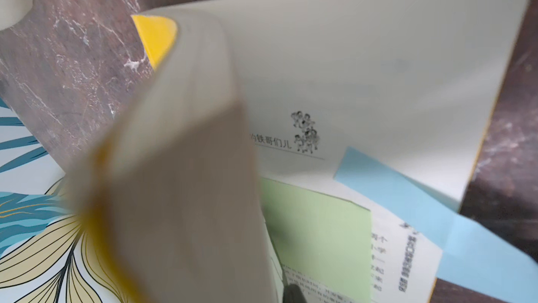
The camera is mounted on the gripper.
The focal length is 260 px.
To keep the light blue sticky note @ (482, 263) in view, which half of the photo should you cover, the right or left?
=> left
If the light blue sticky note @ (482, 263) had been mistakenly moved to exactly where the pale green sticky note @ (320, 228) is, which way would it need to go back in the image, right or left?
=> right
